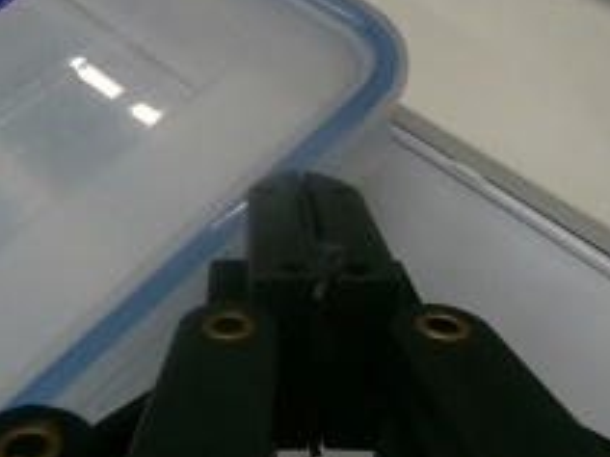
A straight line from the surface at x=579, y=192 to the surface at x=608, y=397 would be 53 mm long.
A straight line from the surface at x=469, y=377 to the surface at x=189, y=218 would be 123 mm long.
A straight line from the surface at x=59, y=94 to the surface at x=351, y=232 would be 146 mm long.
Between the surface at x=579, y=192 and the surface at x=469, y=377, the one closer to the camera is the surface at x=469, y=377.
In this image, the depth of the surface at x=351, y=232 is roughly 91 mm.
Measured from the camera, the surface at x=608, y=397 is 164 mm away.
The picture puts the surface at x=206, y=148 at a depth of 189 mm.
The range from the camera to the surface at x=59, y=94 is 198 mm.
